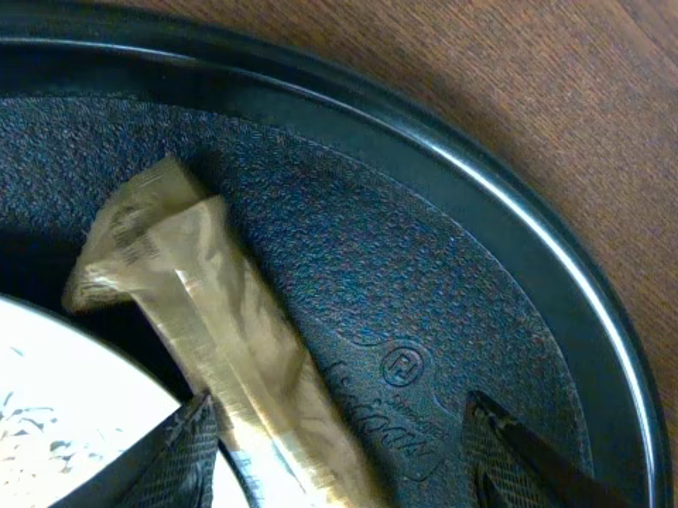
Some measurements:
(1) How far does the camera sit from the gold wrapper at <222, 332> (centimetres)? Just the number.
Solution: 11.8
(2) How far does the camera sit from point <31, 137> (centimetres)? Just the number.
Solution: 11.5
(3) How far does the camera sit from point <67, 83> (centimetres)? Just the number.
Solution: 11.2
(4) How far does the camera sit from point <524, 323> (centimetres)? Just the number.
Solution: 15.6
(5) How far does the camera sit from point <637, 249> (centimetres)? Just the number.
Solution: 16.8
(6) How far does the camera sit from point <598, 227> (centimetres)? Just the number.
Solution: 16.2
